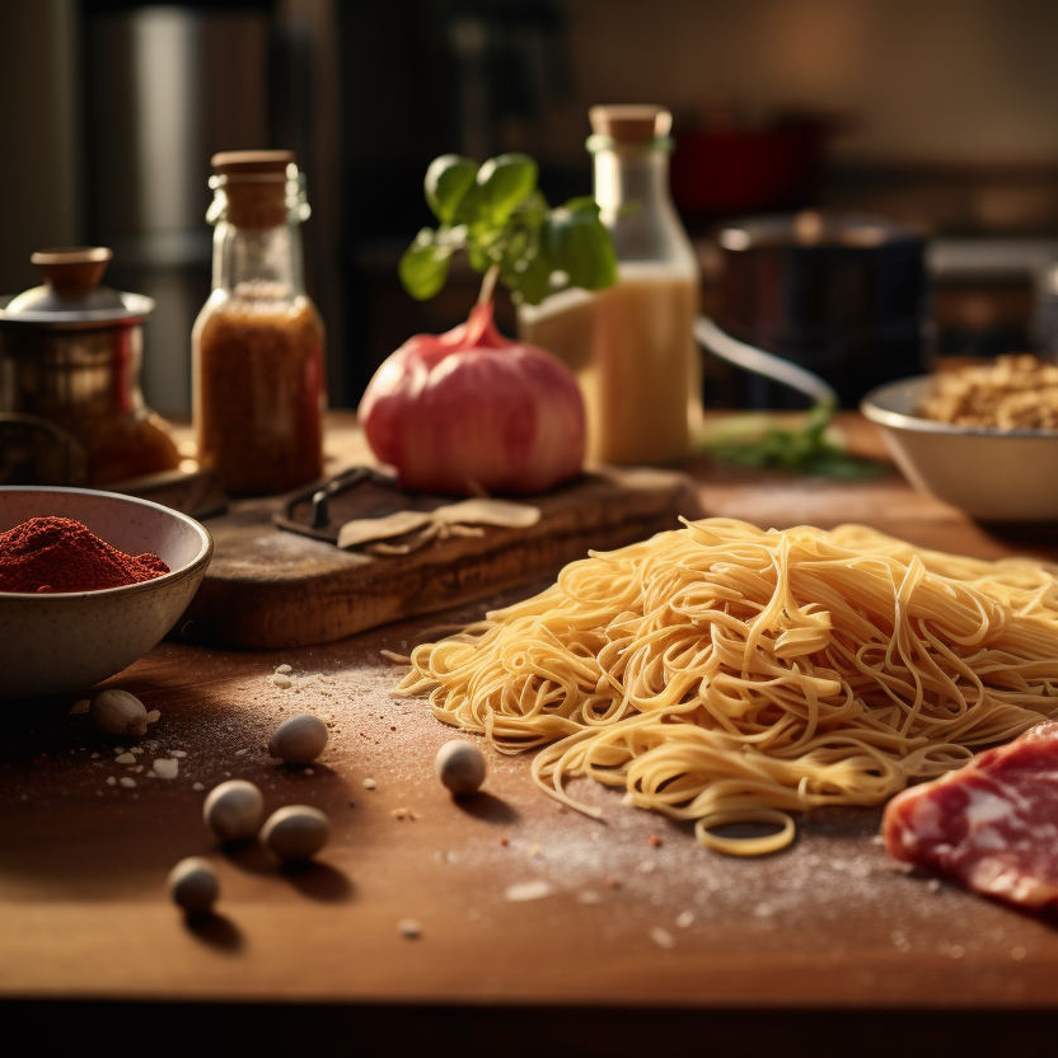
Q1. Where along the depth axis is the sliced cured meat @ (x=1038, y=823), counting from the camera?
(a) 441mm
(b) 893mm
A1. (b) 893mm

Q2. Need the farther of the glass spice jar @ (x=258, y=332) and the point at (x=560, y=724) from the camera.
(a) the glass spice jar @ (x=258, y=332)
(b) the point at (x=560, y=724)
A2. (a) the glass spice jar @ (x=258, y=332)

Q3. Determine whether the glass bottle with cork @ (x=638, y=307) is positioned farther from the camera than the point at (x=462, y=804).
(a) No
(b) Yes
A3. (b) Yes

